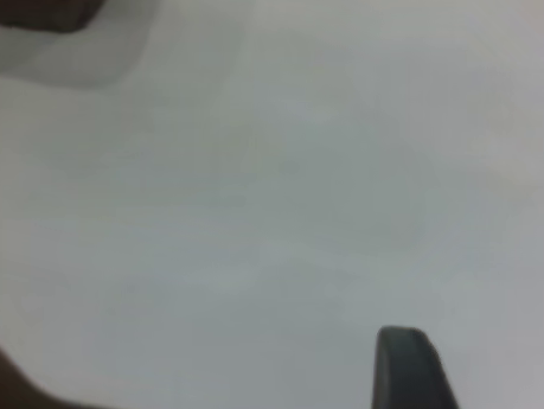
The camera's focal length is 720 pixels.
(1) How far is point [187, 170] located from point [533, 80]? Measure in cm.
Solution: 24.2cm.
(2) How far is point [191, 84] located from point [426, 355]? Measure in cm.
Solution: 37.9cm.
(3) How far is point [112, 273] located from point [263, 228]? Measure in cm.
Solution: 9.6cm.
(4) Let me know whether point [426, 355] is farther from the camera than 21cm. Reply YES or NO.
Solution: NO.
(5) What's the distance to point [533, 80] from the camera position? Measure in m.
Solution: 0.500m.
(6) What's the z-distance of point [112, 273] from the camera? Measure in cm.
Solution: 42.4cm.
